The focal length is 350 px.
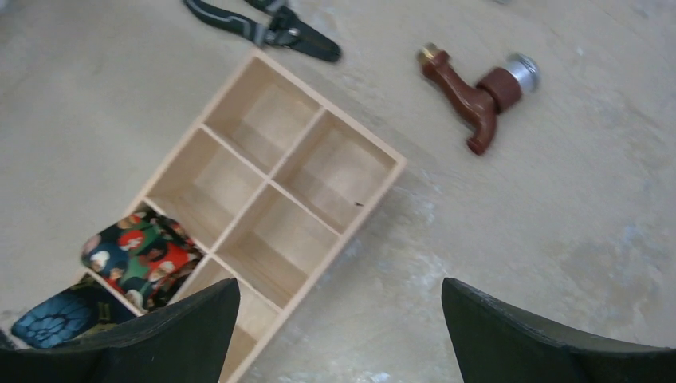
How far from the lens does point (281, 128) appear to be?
33.3cm

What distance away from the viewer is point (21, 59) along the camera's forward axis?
35.7cm

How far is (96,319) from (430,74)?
0.340 m

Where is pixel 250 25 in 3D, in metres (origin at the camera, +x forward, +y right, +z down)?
(0.330, -0.090, -0.164)

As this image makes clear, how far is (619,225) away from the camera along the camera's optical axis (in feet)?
1.009

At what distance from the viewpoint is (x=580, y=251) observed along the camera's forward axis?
12.15 inches

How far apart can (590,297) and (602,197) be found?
9.0 centimetres

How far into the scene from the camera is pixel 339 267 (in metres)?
0.322

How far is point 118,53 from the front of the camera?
13.78 inches

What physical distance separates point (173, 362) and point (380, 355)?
0.260 meters

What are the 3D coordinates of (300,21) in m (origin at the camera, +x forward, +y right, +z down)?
(0.332, -0.042, -0.169)

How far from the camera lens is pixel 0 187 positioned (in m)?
0.349

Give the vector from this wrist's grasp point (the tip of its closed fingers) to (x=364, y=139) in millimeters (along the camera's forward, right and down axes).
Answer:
(137, 19, -82)

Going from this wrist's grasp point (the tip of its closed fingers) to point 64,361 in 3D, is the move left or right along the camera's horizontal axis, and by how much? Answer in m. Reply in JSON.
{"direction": "left", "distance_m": 0.043}

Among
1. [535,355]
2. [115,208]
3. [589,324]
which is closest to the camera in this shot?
[535,355]

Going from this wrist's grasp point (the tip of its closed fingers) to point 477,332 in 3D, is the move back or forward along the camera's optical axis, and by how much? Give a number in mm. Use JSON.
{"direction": "back", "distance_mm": 41}

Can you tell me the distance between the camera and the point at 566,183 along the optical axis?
31.3cm

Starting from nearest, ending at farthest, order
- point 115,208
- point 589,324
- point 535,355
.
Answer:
point 535,355
point 589,324
point 115,208

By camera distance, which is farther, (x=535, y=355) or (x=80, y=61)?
(x=80, y=61)

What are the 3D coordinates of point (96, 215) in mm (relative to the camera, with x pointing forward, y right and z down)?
(340, -247, 20)

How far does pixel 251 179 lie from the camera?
1.092 feet

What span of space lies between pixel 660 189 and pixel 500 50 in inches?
7.50

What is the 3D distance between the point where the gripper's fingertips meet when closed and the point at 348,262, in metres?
0.177

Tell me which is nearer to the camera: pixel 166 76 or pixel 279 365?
pixel 279 365

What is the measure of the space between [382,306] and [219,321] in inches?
8.66

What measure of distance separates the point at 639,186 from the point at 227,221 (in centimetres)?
38.0
